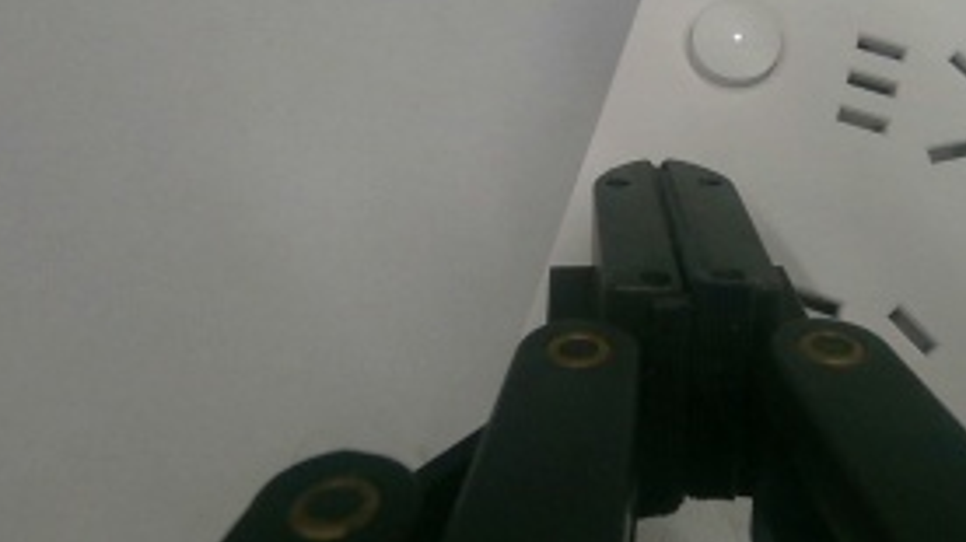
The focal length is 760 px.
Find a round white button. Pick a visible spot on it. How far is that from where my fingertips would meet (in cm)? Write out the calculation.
Where the fingertips would meet: at (633, 222), depth ≈ 11.2 cm
Round white button: at (736, 40), depth ≈ 11.9 cm
Forward = object depth − fingertip depth = 11.9 − 11.2 = 0.7 cm
Right of the fingertips ≈ 1.7 cm
Down from the fingertips ≈ -2.8 cm
Straight-line distance = √(forward² + right² + down²) = √(0.7² + 1.7² + (-2.8)²) = 3.3 cm
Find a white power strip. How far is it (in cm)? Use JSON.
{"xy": [845, 61], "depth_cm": 11.9}
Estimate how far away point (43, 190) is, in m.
0.149
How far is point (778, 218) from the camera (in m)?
0.113
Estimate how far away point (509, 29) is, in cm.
15.7
